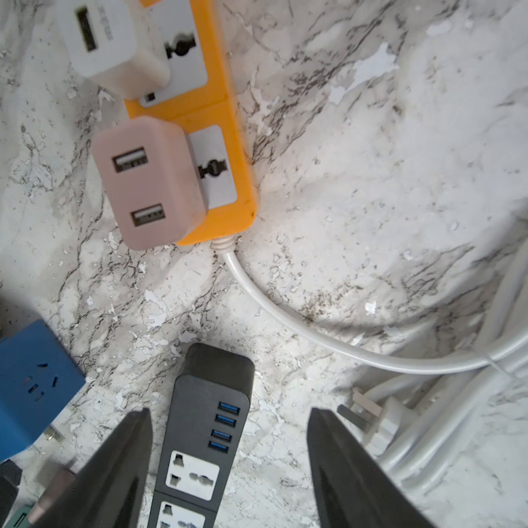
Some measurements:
Robot: what's my move to the pink plug near (150, 182) in my own frame, on all axes? A rough figure will do. Say it as you would aloud.
Answer:
Twenty-five millimetres to the left, sixty-five millimetres up, thirty-nine millimetres forward.
What lateral offset do the fingertips have to make up to be aligned with the white plug near (111, 41)? A rough figure will do. Say it as you would aloud.
Answer:
Thirty-eight millimetres to the left.
In the tool frame, what's the up-or-down component of the offset to the white plug near (111, 41) from the tool axis? A rough figure will do. Say it as you would aloud.
Answer:
One hundred five millimetres up.
Is the orange socket strip near (221, 118) less than 70 millimetres from the gripper's fingertips?
Answer:
No.
Along the line the hand is pointing, how far ahead of the fingertips does the white plug near (111, 41) lie? A rough figure will do. Say it as you would aloud.
Answer:
Fifty-seven millimetres.
